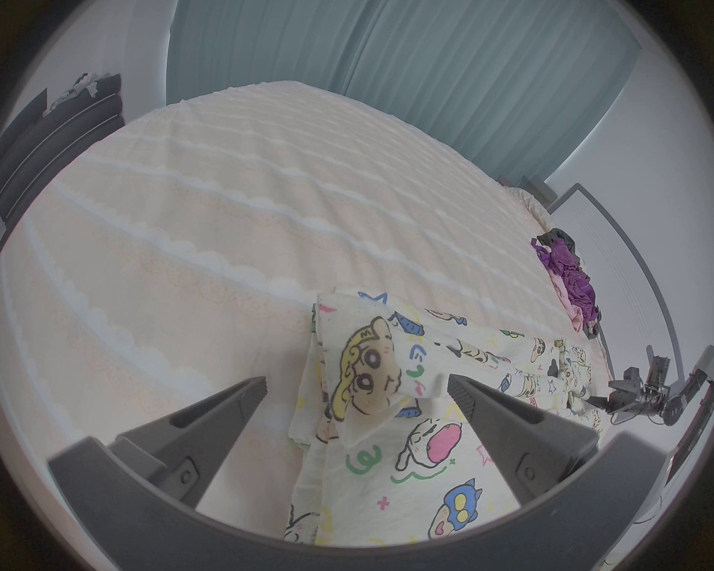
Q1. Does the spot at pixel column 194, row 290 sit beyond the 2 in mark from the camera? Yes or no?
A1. Yes.

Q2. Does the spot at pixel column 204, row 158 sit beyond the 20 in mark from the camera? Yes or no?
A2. No.

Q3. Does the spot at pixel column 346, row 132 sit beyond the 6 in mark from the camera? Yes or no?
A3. Yes.

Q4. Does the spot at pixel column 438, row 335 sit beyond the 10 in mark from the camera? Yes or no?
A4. No.

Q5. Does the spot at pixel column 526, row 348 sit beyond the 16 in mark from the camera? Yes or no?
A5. No.

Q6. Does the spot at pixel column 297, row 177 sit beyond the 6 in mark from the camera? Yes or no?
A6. Yes.

